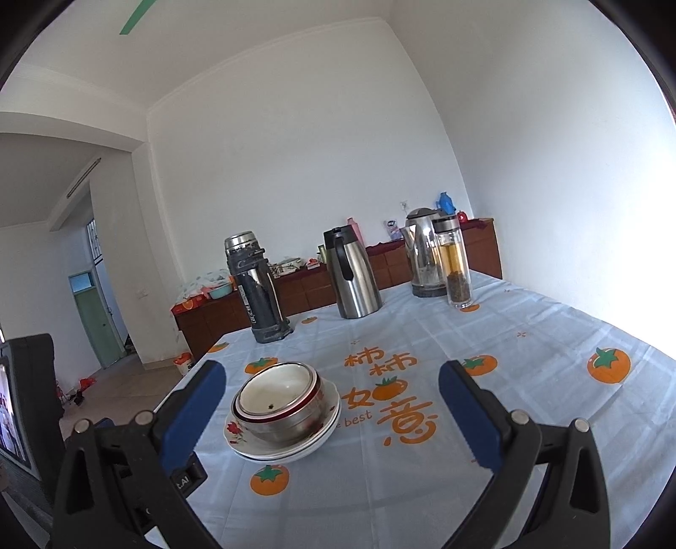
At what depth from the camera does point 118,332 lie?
459.8 centimetres

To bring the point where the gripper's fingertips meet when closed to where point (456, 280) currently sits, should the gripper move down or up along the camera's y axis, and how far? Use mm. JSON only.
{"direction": "up", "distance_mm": 56}

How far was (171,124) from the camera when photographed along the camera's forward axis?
253.9 cm

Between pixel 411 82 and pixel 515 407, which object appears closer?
pixel 515 407

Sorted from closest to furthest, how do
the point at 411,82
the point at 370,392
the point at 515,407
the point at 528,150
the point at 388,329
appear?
the point at 515,407, the point at 370,392, the point at 388,329, the point at 528,150, the point at 411,82

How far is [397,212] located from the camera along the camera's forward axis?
8.746ft

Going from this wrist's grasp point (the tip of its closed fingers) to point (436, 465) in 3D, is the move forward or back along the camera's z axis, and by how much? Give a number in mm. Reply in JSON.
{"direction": "forward", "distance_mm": 82}

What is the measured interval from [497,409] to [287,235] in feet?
9.349

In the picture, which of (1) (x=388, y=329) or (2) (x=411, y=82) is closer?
(1) (x=388, y=329)

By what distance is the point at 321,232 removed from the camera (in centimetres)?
276.6

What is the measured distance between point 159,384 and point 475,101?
15.530 ft

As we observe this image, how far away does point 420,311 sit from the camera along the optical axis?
0.630 m

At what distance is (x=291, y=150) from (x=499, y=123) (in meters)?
2.157

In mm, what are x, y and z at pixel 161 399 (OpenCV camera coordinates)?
(-1876, 1230, 2235)

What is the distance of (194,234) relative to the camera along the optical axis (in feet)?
9.394

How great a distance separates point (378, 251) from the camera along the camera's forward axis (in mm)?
2490

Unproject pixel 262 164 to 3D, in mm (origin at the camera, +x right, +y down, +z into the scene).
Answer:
(-773, -1421, 2634)

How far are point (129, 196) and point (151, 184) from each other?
514mm

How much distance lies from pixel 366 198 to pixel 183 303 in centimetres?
233.5

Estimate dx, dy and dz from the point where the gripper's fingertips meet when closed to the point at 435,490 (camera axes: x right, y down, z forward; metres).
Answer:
(0.102, 0.161, 0.052)

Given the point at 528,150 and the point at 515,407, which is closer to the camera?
the point at 515,407

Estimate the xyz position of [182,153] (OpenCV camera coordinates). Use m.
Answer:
(-1.926, -1.766, 2.633)

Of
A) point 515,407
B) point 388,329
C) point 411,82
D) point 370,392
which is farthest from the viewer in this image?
point 411,82

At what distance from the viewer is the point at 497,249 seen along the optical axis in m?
2.258

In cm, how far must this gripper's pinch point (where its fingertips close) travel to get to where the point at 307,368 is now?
22.2

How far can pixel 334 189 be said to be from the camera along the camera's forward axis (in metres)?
2.656

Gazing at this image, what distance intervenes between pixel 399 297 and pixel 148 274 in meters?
3.579
